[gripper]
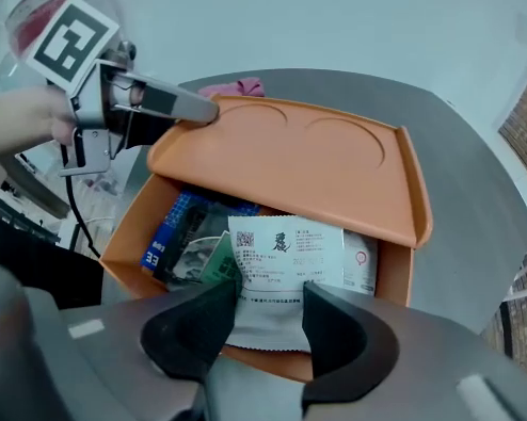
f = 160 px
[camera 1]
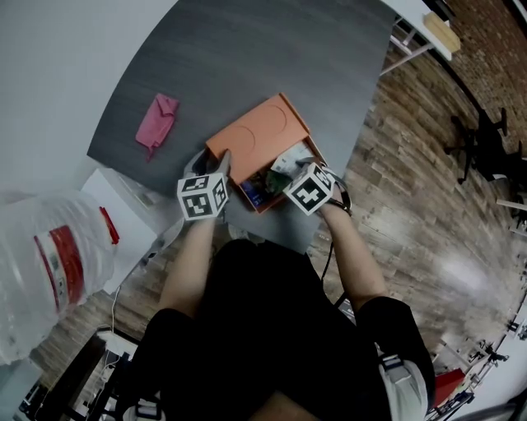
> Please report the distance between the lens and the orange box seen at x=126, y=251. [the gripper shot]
0.129 meters
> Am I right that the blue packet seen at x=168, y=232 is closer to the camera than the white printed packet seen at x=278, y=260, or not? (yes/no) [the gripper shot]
No
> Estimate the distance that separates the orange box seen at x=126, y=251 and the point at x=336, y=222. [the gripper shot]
0.186 meters
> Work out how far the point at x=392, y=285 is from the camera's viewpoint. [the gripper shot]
0.098 meters
